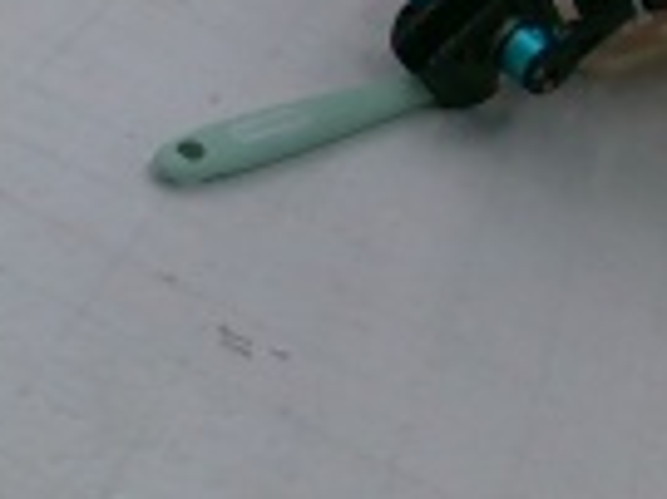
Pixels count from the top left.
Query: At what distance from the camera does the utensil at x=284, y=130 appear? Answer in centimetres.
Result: Approximately 28 cm.
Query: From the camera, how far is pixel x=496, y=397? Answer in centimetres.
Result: I'd estimate 25 cm.
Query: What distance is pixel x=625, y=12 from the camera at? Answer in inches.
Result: I'd say 12 in.
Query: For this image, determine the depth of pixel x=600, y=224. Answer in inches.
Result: Roughly 12 in.
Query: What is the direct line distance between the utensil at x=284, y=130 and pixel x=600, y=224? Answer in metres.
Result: Best guess: 0.09 m.
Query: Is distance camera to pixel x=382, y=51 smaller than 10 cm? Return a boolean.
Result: False
